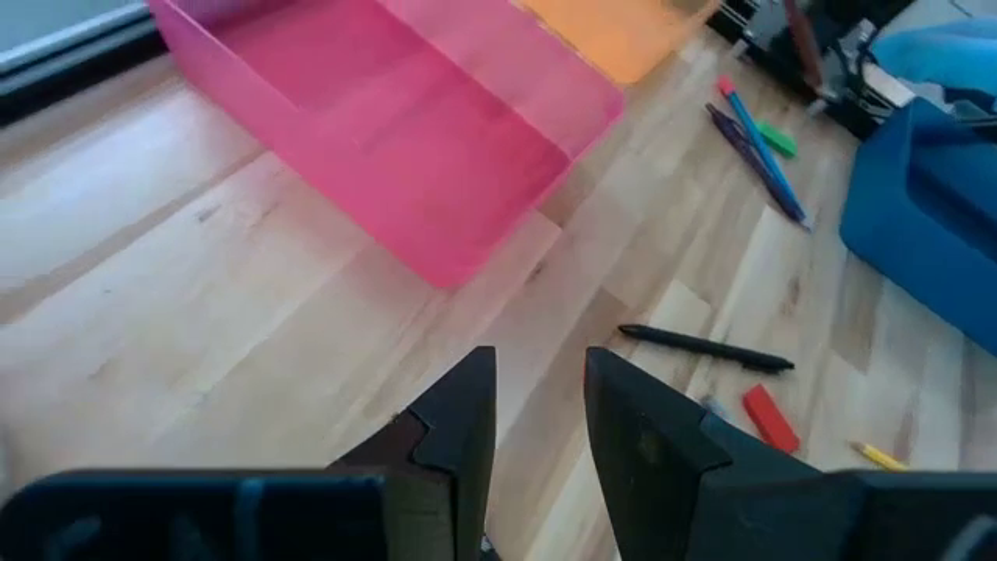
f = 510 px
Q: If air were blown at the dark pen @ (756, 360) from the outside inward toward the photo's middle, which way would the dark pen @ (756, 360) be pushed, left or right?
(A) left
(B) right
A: (A)
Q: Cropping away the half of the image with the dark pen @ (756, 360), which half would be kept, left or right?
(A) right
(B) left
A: (B)
